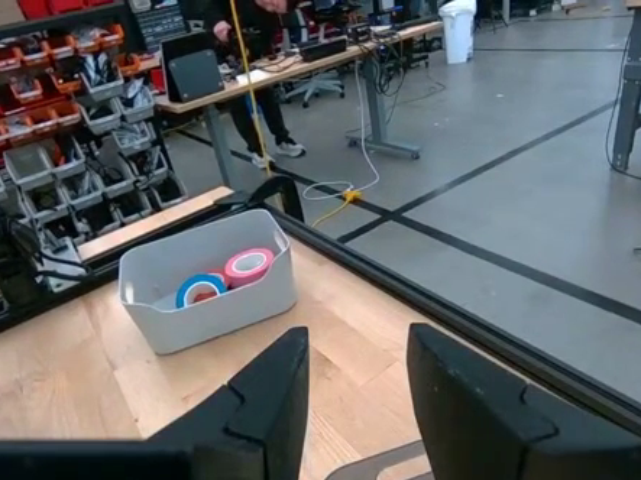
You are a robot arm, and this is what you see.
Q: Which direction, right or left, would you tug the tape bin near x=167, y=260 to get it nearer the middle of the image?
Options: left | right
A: right
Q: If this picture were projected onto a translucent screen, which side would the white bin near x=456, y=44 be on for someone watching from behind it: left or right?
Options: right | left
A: left
